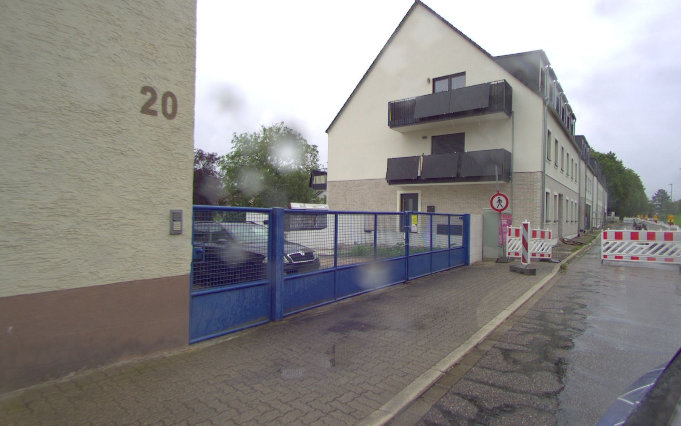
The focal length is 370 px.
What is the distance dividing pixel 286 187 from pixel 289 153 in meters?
4.66

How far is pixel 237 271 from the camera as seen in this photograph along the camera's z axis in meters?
7.66

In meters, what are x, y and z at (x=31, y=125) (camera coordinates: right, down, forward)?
(-2.46, -0.67, 2.90)

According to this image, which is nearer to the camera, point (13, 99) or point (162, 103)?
point (13, 99)

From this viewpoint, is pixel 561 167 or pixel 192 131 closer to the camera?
pixel 192 131

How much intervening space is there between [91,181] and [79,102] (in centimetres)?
64

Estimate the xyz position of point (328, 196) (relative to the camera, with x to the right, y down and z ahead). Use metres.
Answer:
(-0.75, -1.01, 23.80)

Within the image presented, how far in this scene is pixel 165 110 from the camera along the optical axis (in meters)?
3.72

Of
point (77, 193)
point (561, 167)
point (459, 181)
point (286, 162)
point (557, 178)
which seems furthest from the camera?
point (286, 162)

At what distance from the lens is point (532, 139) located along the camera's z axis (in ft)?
55.4

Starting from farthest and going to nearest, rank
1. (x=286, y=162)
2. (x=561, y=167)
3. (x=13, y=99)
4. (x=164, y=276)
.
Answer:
(x=286, y=162), (x=561, y=167), (x=164, y=276), (x=13, y=99)

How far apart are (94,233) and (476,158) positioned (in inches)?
634

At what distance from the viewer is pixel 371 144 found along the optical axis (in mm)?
21938

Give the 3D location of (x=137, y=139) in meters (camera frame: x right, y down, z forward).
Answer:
(-1.95, -0.68, 3.54)

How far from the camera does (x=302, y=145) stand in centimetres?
4580

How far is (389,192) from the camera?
21.2m

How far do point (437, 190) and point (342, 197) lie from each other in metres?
6.09

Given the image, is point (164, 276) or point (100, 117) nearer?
point (100, 117)

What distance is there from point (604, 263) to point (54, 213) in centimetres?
1460

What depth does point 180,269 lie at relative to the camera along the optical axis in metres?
9.08

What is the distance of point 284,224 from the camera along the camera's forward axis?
16.8 ft

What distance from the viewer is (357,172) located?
886 inches

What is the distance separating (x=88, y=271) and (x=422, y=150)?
60.4 ft
